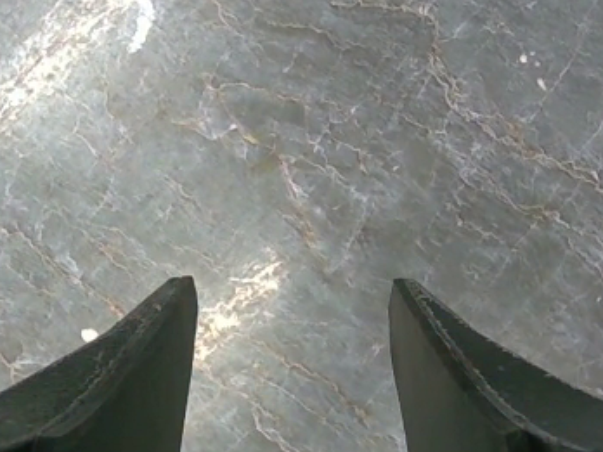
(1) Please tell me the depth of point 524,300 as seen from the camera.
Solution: ~25 centimetres.
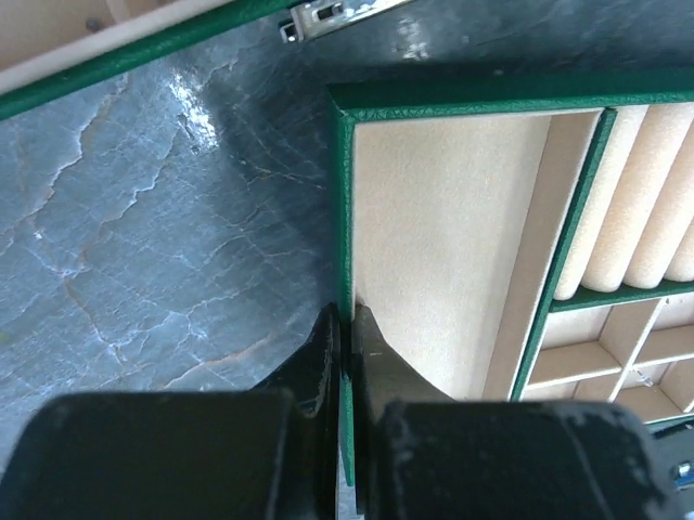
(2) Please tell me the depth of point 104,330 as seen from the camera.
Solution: ~16 centimetres.
